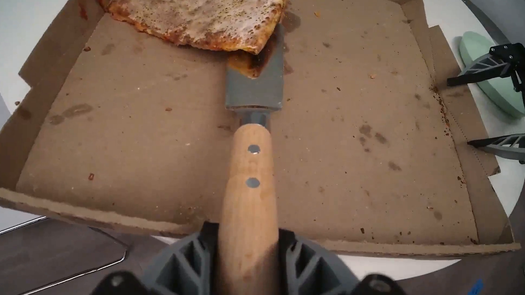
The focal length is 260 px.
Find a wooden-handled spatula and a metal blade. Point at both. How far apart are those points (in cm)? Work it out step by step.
Wooden-handled spatula: at (247, 274), depth ≈ 8.8 cm
Metal blade: at (247, 92), depth ≈ 20.2 cm
Difference across the image ≈ 9.2 cm
Depth difference = 20.2 − 8.8 = 11.4 cm
Total distance = √(difference across the image² + depth difference²) = √(9.2² + 11.4²) = 14.6 cm
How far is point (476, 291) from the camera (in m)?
1.028
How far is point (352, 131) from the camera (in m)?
0.256
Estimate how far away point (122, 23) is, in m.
0.255
